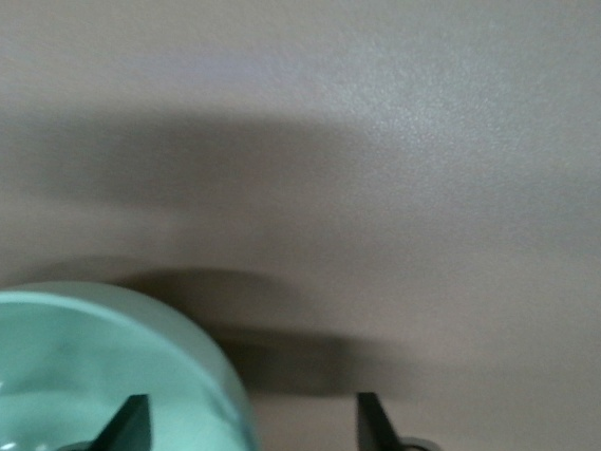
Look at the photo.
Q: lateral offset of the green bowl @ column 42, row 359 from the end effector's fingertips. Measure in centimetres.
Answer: Left by 9.2 centimeters.
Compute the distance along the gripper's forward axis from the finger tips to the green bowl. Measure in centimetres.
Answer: 1.4 centimeters.
